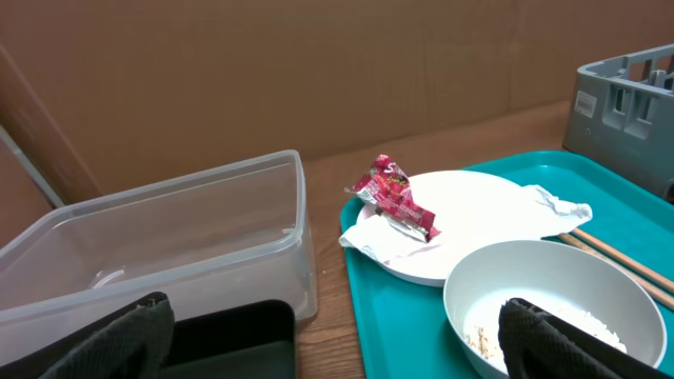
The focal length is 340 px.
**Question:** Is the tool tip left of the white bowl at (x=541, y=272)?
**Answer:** Yes.

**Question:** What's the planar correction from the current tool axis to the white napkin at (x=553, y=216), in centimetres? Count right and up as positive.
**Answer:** (19.2, -8.1)

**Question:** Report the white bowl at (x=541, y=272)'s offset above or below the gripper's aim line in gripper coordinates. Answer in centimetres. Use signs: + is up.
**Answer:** -9.6

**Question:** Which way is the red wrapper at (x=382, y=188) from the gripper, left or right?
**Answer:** right

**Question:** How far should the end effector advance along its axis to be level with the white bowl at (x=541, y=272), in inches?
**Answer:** 5.3

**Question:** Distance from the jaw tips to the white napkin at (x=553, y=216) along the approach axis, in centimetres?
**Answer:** 19.2

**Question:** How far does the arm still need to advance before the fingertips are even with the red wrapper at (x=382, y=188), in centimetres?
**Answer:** 27.7

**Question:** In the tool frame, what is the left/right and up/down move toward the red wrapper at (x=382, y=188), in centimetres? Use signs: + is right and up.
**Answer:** (5.0, -9.5)

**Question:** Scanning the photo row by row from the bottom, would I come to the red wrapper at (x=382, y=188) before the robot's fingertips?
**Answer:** No.

